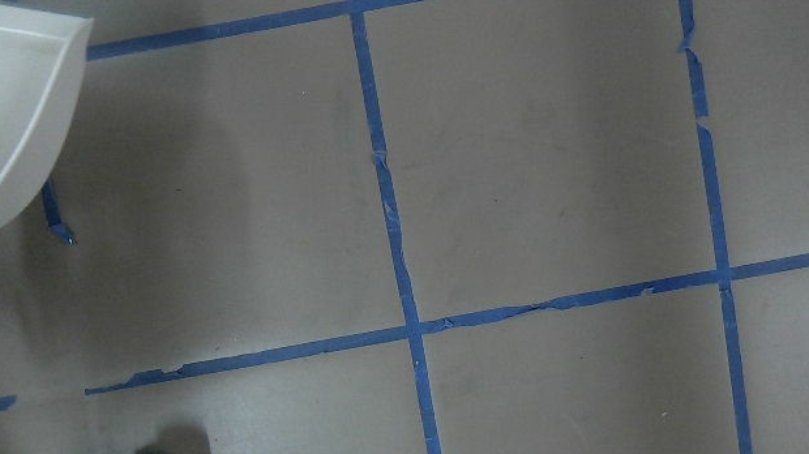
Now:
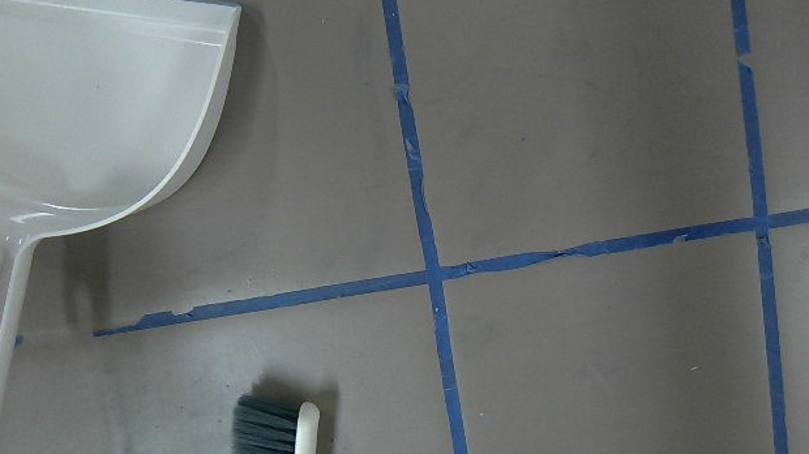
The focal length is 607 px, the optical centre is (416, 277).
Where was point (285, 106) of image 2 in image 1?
[268, 172]
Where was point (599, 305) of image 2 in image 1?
[572, 356]
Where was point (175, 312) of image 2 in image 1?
[165, 370]
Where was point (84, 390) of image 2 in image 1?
[76, 447]
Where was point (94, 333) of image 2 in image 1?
[86, 391]
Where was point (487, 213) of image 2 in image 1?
[463, 270]
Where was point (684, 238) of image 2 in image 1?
[651, 290]
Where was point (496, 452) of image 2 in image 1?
out of view
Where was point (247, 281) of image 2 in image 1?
[234, 338]
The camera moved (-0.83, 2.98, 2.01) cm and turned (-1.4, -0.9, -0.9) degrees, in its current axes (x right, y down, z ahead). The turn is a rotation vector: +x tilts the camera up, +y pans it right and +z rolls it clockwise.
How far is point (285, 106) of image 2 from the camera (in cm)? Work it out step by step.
Same point in image 1: (268, 172)
Lens distortion: small
Without the rotation = (268, 172) rotated by (1.4, 0.9, 0.9) degrees = (279, 155)
Shift in y = 155 - 106 = 49 px
Pixels from centre = 155 - 277 = -122 px
Depth = (focal length × move down - pixels from centre × move ahead) / shift = (607 × 2.98 - (-122) × 2.01) / 49 = (1808.86 - (-245.22)) / 49 = 2054.08 / 49 = 41.9 cm
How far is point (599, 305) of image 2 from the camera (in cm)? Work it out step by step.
Same point in image 1: (572, 356)
Lens distortion: small
Without the rotation = (572, 356) rotated by (1.4, 0.9, 0.9) degrees = (581, 344)
Shift in y = 344 - 305 = 39 px
Pixels from centre = 344 - 277 = 67 px
Depth = (focal length × move down - pixels from centre × move ahead) / shift = (607 × 2.98 - 67 × 2.01) / 39 = (1808.86 - 134.67) / 39 = 1674.19 / 39 = 42.9 cm
